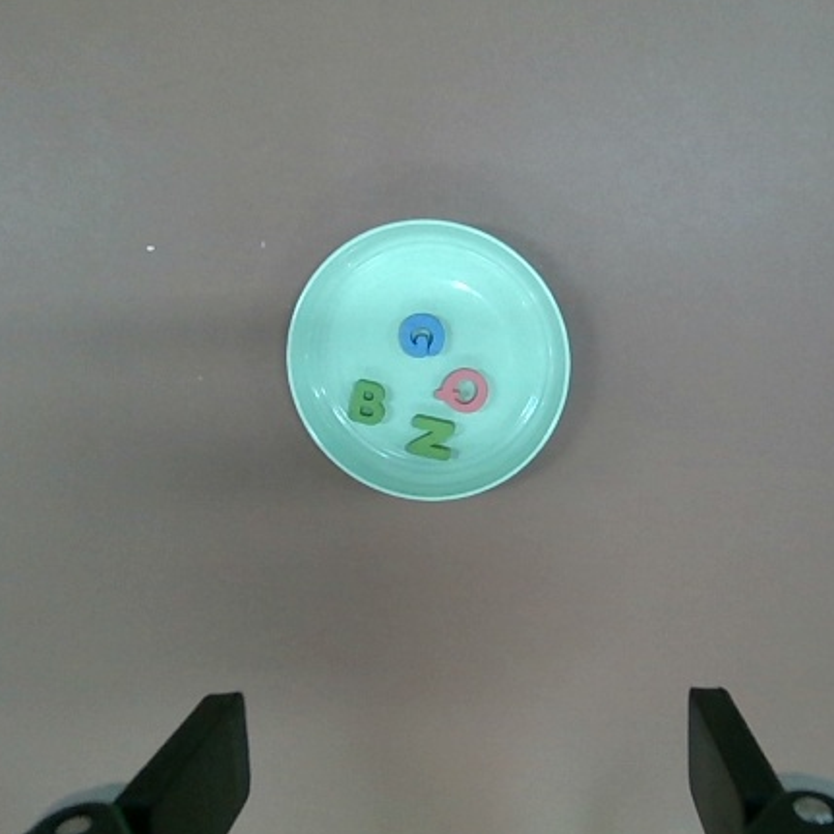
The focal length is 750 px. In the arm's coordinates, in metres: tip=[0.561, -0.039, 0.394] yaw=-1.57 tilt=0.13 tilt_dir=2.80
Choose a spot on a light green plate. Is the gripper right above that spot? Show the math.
Light green plate: at (345, 318)
Where the gripper would land: (520, 386)
Offset right in the picture: about -0.125 m
Offset up in the picture: about 0.051 m
Picture right, in the arm's axes = (cos(yaw), sin(yaw)) = (cos(-1.57), sin(-1.57)) = (0.001, -1.000)
Picture up, in the arm's axes = (-sin(yaw), cos(yaw)) = (1.000, 0.001)
Move = offset right * picture right + offset up * picture up = -0.125 * (0.001, -1.000) + 0.051 * (1.000, 0.001) = (0.051, 0.125) m
Goal = tip + move = (0.561, -0.039) + (0.051, 0.125) = (0.612, 0.086) m
Distance to move = sqrt(0.051^2 + 0.125^2) = 0.135 m
Lined up (within 0.02 m)? 0.135 >= 0.02, so no
